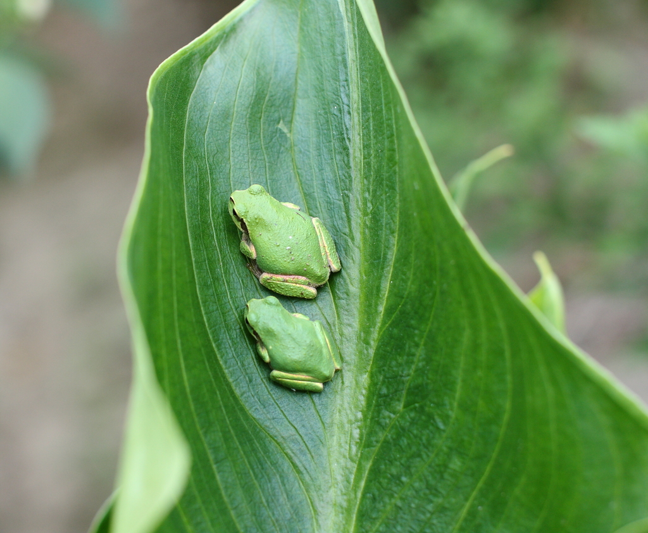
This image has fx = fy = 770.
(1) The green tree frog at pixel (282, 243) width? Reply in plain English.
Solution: The true width of the green tree frog at pixel (282, 243) is 2.1 centimetres.
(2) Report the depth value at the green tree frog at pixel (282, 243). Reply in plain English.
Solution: Judging by eye, the green tree frog at pixel (282, 243) is 21.0 centimetres from the camera.
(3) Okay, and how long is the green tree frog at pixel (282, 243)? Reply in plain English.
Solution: A ruler laid along the green tree frog at pixel (282, 243) would read about 3.3 centimetres.
